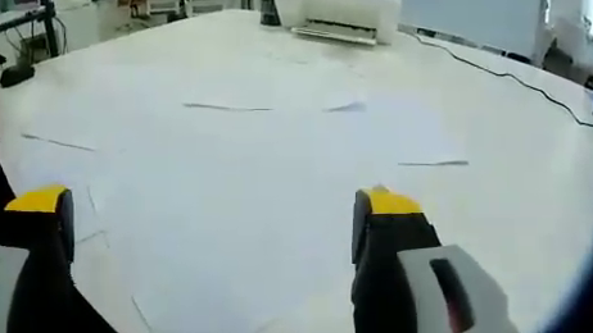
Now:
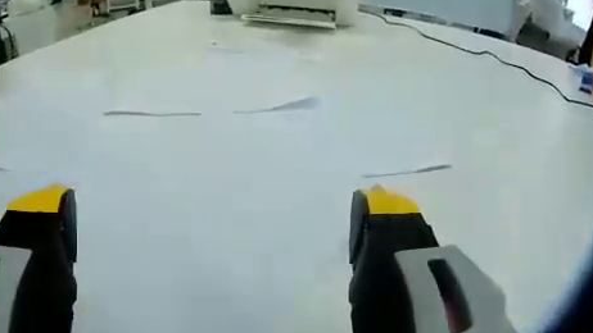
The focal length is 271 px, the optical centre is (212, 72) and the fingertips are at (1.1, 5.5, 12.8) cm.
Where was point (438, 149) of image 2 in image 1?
[459, 151]
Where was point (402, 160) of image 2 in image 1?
[428, 156]
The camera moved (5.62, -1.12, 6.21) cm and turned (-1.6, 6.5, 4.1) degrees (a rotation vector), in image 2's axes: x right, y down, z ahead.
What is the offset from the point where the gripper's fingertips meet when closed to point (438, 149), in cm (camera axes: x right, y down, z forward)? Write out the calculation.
In image 1: (459, 151)
Lens distortion: large, but it mostly cancels out here
Corrected for the turn = (459, 151) rotated by (1.6, -6.5, -4.1) degrees = (411, 121)
Disparity in y = 121 - 149 = -28 px
Pixels from centre = 121 - 72 = 49 px
Depth = (focal length * move down - pixels from centre * move ahead) / disparity = (271 * (-1.12) - 49 * 6.21) / (-28) = (-303.52 - 304.29) / (-28) = -607.81 / (-28) = 21.7 cm
Right of the camera ~ 25.5 cm
Down from the camera ~ 8.7 cm
From the fingertips = (right, down, depth) - fingertips = (25.5, 8.7, 21.7) - (1.1, 5.5, 12.8) = (24.4, 3.2, 8.9) cm
Would the fingertips close on that exact spot? no
